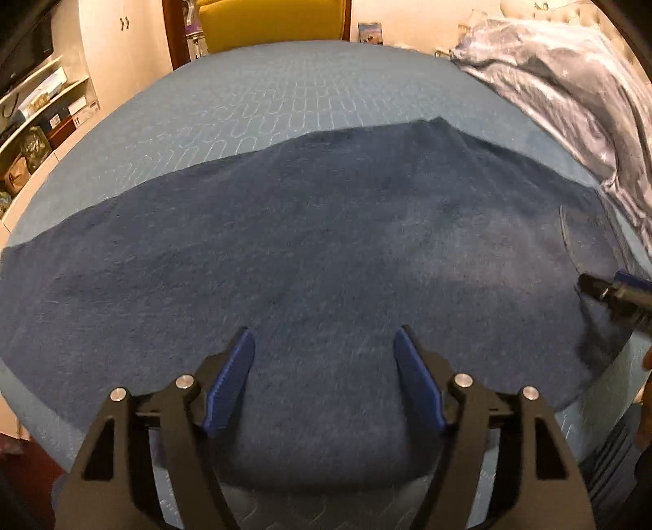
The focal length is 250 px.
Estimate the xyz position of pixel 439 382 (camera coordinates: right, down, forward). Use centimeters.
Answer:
(3.9, 3.9, 7.3)

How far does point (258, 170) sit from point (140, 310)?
0.134m

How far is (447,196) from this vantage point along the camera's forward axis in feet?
0.562

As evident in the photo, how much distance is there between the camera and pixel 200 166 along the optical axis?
0.193m

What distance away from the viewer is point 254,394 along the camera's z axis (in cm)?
9.7

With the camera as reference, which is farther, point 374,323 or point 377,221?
point 377,221

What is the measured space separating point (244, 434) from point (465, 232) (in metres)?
0.175

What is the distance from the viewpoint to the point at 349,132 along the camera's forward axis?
21.3 cm

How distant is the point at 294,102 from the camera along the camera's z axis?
284mm

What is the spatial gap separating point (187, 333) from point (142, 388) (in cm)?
4.1

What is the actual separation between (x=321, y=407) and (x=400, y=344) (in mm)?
44

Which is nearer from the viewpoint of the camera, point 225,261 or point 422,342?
point 422,342

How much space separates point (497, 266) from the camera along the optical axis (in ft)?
0.450

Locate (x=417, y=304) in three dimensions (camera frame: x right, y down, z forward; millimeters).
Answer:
(48, 18, 122)

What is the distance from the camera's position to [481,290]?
0.127 m

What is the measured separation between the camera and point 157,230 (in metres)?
0.150

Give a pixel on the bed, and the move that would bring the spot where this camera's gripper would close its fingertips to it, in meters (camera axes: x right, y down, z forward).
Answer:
(285,102), offset (-0.052, -0.261, 0.156)

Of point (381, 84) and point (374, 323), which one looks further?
point (381, 84)
